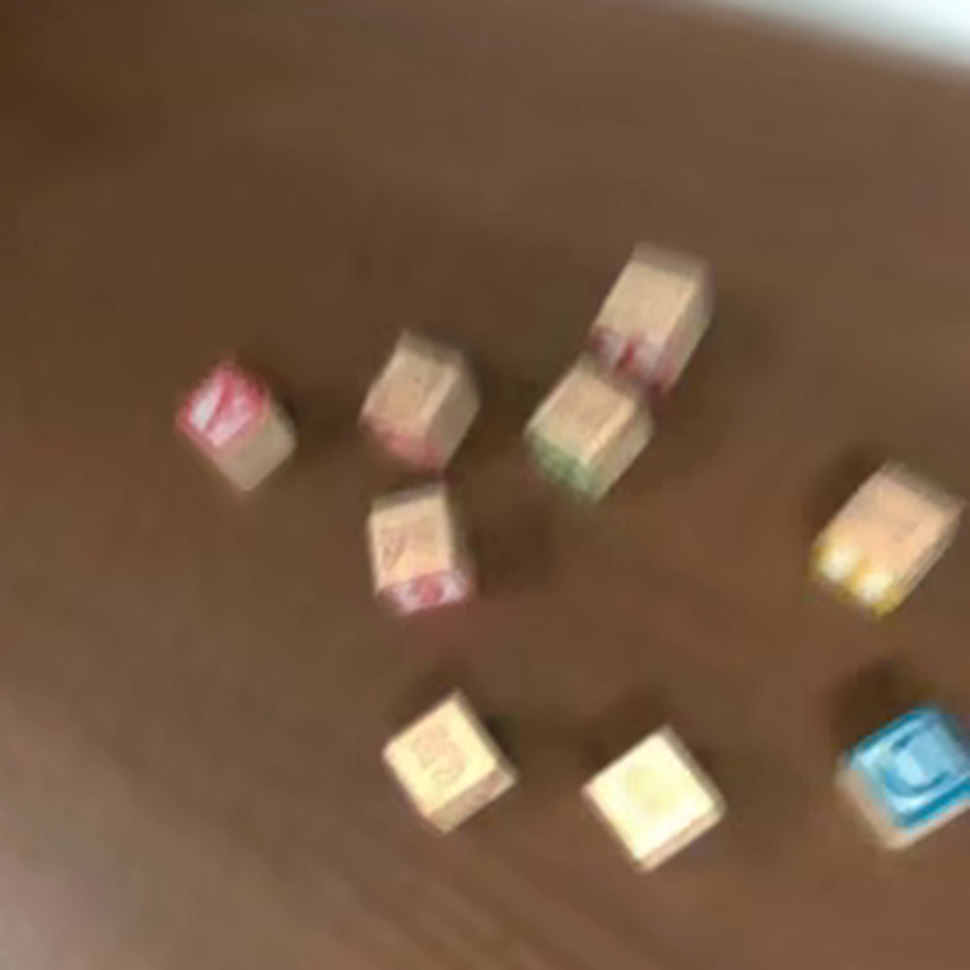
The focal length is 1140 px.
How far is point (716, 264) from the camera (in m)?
0.469
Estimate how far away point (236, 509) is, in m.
0.474
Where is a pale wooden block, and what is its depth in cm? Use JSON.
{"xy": [446, 761], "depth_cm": 38.2}
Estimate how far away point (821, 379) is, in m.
0.439
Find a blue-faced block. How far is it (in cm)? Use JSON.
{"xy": [915, 775], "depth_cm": 34.6}
